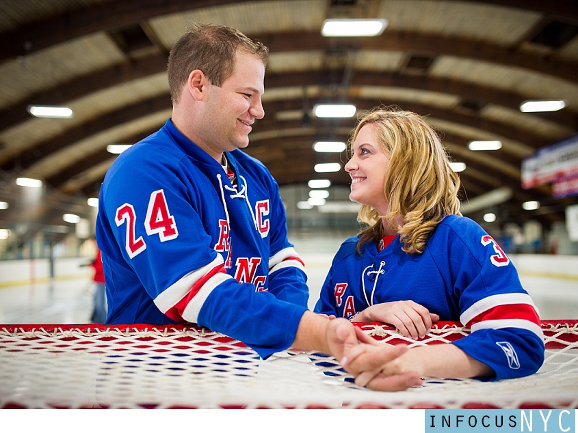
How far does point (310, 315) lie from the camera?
990mm

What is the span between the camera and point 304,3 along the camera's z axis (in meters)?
8.49

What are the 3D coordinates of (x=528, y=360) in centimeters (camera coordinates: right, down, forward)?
(53, 32, 108)

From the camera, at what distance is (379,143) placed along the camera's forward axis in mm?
1537

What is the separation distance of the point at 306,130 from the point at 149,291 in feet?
56.6

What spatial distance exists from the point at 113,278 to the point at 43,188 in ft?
54.3

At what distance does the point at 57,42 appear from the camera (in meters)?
8.00

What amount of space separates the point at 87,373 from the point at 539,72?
10921 millimetres

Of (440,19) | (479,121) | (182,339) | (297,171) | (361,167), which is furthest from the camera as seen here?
(297,171)

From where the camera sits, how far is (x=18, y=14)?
7.90m

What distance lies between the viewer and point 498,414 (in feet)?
3.61

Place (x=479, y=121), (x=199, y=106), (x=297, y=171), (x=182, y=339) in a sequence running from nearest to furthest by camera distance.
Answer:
(x=182, y=339) → (x=199, y=106) → (x=479, y=121) → (x=297, y=171)

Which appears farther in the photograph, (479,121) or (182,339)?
(479,121)

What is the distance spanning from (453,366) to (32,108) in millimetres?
9864

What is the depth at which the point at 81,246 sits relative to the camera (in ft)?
61.1

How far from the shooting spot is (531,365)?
1.09m

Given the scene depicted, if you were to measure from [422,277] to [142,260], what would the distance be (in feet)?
2.37

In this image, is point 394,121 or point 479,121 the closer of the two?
point 394,121

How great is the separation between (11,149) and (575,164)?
14.4m

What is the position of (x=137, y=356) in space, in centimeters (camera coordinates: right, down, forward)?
(-34, 31, 112)

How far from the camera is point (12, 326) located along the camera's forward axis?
1198 millimetres

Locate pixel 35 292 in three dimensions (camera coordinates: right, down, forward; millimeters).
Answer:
(-5772, 1740, 11327)

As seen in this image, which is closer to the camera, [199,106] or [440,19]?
[199,106]
